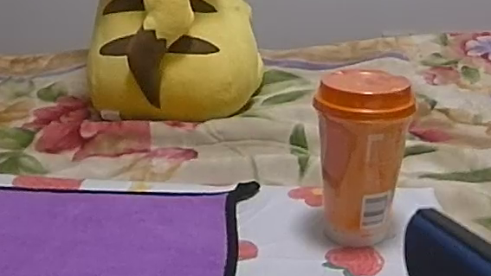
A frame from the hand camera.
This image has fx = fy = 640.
Cutting the print down the middle and keeping only the left piece, would you still have most of the orange cup?
A. no
B. yes
-> A
If you swept your gaze across the photo from one side edge to the other, which edge, left or right, should you start from to reach the orange cup as late as possible?
A. right
B. left
-> B
